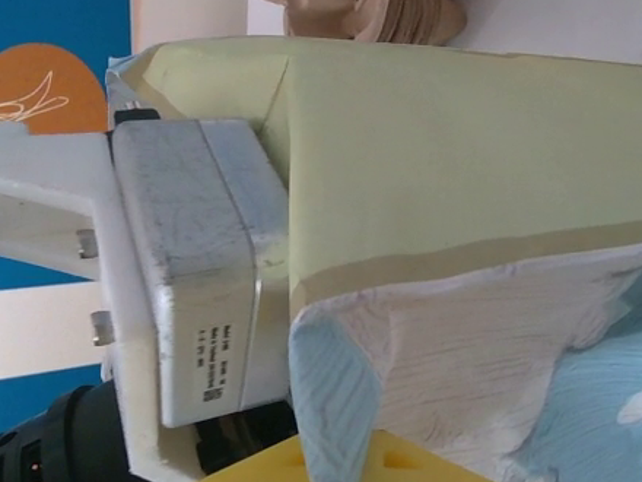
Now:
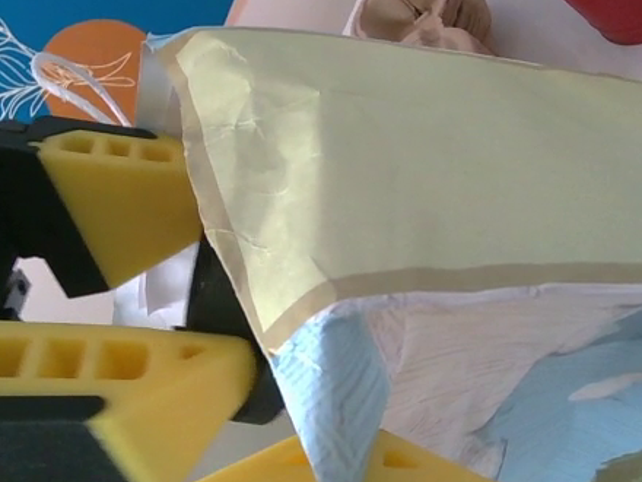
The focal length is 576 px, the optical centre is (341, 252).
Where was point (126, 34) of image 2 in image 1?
[43, 54]
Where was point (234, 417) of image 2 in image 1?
moved
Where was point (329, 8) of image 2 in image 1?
out of view
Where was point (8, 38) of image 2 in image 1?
out of view
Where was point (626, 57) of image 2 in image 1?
out of view
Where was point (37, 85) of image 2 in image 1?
out of view
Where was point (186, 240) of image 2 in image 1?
hidden
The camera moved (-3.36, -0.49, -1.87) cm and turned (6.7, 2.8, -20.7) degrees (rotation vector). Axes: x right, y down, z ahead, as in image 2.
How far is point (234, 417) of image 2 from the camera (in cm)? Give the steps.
In image 1: it moved, so can't triangulate
Depth by eye ≈ 13.6 cm
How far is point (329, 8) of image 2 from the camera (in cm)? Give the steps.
In image 1: out of view, so can't triangulate
Depth by eye ≈ 83.7 cm
